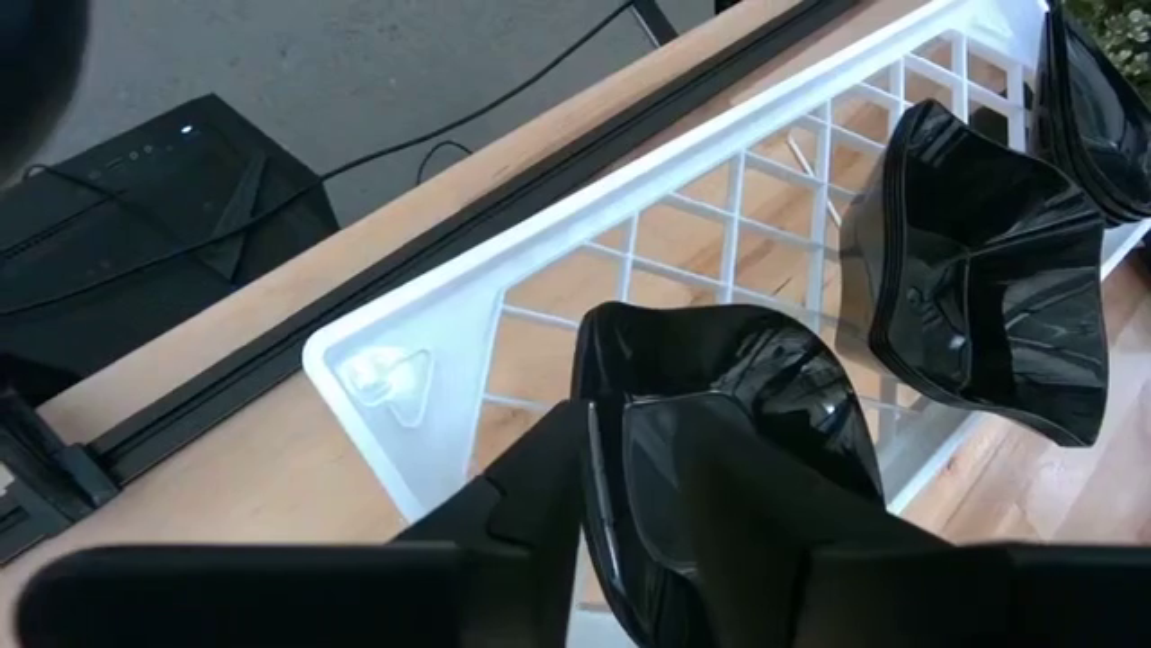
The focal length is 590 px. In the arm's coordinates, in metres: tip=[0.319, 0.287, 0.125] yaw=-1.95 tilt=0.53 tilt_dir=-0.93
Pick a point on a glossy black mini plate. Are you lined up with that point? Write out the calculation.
Glossy black mini plate: pixel (720, 423)
Spot straight below the gripper: (613, 428)
Error right in the image ≈ 0.008 m
Error up in the image ≈ 0.002 m
Image right, in the arm's axes = (cos(yaw), sin(yaw)) = (cos(-1.95), sin(-1.95)) = (-0.370, -0.929)
Image up, in the arm's axes = (-sin(yaw), cos(yaw)) = (0.929, -0.370)
Move = error right · image right + error up · image up = 0.008 · (-0.370, -0.929) + 0.002 · (0.929, -0.370) = (-0.001, -0.008) m
Target = tip + move = (0.319, 0.287) + (-0.001, -0.008) = (0.318, 0.279) m
Length of the move = √((-0.001)² + (-0.008)²) = 0.008 m
Lined up (within 0.02 m)? 0.008 < 0.02, so yes
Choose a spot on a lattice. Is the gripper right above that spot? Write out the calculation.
Lattice: pixel (720, 216)
Spot straight below the gripper: (613, 428)
Error right in the image ≈ 0.058 m
Error up in the image ≈ 0.065 m
Image right, in the arm's axes = (cos(yaw), sin(yaw)) = (cos(-1.95), sin(-1.95)) = (-0.370, -0.929)
Image up, in the arm's axes = (-sin(yaw), cos(yaw)) = (0.929, -0.370)
Move = error right · image right + error up · image up = 0.058 · (-0.370, -0.929) + 0.065 · (0.929, -0.370) = (0.039, -0.078) m
Target = tip + move = (0.319, 0.287) + (0.039, -0.078) = (0.358, 0.209) m
Length of the move = √(0.039² + (-0.078)²) = 0.087 m
Lined up (within 0.02 m)? 0.087 ≥ 0.02, so no
